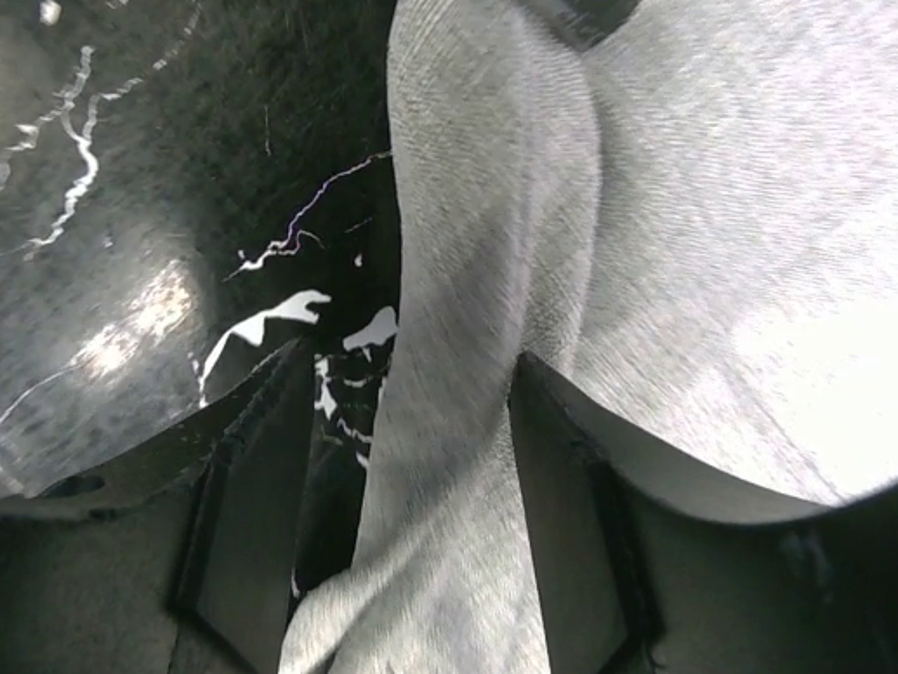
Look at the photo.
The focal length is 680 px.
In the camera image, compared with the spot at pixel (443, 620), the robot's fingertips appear higher.
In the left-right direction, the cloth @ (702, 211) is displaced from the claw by 7 cm right.
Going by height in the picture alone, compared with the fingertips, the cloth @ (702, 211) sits higher.
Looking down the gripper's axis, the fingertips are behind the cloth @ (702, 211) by 3 cm.
